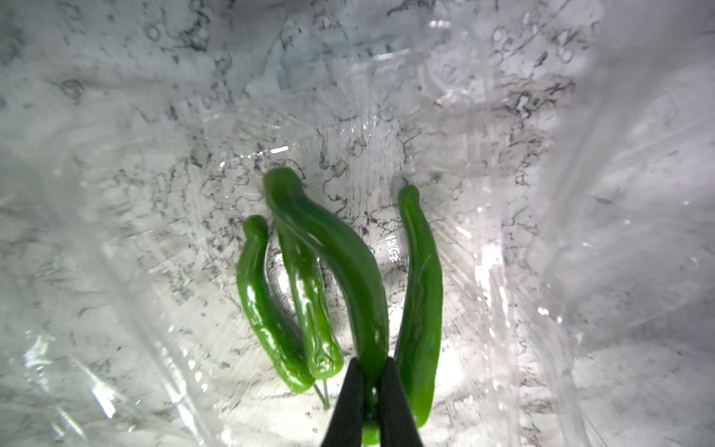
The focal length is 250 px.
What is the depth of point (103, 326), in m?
0.147
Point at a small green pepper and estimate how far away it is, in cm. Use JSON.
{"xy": [274, 328], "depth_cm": 13.2}
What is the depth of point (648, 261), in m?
0.146
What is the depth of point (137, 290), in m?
0.141
